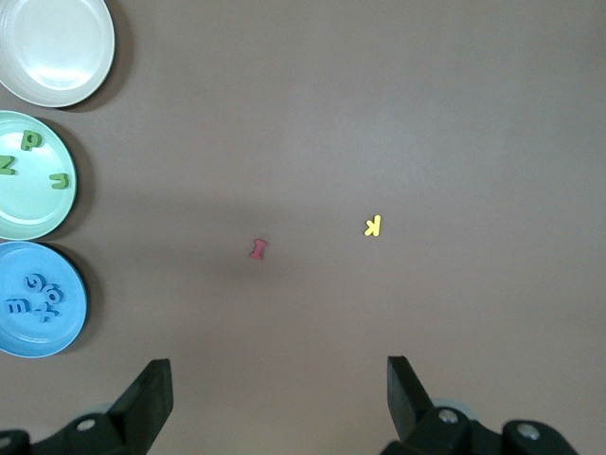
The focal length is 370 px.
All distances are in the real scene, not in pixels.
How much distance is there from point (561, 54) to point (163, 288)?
2.363 feet

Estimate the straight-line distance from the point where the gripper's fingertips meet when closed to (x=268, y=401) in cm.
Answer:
53.3

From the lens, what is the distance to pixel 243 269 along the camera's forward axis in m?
0.60

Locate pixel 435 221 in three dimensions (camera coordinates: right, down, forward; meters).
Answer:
(0.207, -0.012, 0.583)

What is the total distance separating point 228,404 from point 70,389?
282 mm

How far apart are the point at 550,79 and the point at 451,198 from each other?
22.8 centimetres

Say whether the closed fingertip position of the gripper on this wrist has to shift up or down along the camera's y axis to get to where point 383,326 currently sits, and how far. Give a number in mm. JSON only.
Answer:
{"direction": "down", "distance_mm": 103}

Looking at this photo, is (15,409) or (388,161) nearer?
(388,161)

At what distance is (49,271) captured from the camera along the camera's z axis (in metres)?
0.60

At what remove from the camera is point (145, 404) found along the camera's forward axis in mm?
123

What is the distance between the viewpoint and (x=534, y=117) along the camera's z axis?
21.86 inches

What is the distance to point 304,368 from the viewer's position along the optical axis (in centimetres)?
62.5

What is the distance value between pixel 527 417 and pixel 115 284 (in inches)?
29.19

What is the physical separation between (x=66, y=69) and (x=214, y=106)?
0.768 feet

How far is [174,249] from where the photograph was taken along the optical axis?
1.970 ft

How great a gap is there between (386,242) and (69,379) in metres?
0.60

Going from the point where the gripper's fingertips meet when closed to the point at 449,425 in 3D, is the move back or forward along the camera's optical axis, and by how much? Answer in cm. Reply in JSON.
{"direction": "back", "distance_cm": 6.4}

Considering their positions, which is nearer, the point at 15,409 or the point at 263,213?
the point at 263,213

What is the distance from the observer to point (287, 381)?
2.067ft

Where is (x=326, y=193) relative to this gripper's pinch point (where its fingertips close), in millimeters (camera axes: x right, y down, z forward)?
(44, -115, 417)

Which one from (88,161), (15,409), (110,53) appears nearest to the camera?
(110,53)

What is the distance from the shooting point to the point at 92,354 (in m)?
0.63

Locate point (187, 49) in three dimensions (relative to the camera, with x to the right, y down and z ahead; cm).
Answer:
(-17.8, -27.3, 55.5)

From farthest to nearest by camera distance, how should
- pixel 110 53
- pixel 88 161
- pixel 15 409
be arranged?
pixel 15 409 > pixel 88 161 > pixel 110 53

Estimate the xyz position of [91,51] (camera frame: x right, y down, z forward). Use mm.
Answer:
(-326, -271, 554)

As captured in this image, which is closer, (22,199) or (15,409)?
(22,199)

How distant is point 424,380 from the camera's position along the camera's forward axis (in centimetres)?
62.3
